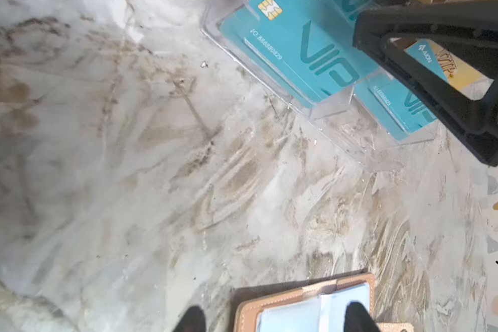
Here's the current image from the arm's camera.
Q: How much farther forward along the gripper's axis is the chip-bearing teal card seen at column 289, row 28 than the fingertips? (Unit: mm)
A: Something like 124 millimeters.
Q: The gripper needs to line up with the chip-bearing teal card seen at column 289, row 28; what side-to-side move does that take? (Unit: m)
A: Best guess: 0.010 meters right.
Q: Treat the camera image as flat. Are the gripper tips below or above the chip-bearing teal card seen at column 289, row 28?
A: The gripper tips appear below the chip-bearing teal card seen at column 289, row 28 in the camera image.
